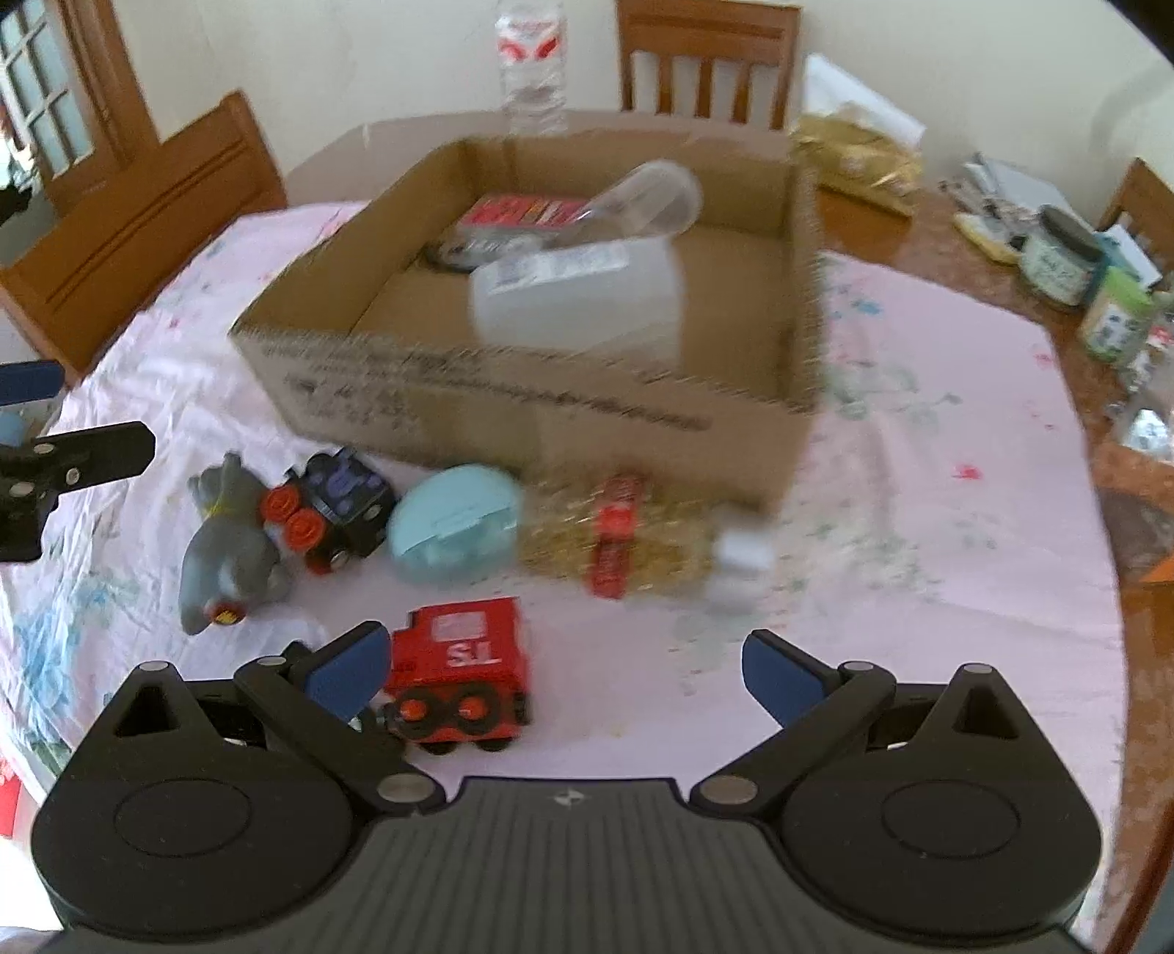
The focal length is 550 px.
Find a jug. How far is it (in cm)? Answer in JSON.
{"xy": [579, 293], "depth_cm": 20.1}
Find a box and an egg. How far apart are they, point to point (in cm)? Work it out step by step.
Box: at (529, 410), depth ≈ 19.6 cm
Egg: at (456, 531), depth ≈ 21.0 cm
Offset in the image plane ≈ 5.4 cm
Depth offset = 21.0 - 19.6 = 1.4 cm
Distance = sqrt(offset in the image plane^2 + depth offset^2) = sqrt(5.4^2 + 1.4^2) = 5.6 cm
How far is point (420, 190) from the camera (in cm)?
31.2
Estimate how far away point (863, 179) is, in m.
0.377
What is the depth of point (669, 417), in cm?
17.8
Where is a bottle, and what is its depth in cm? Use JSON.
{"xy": [624, 543], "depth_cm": 18.1}
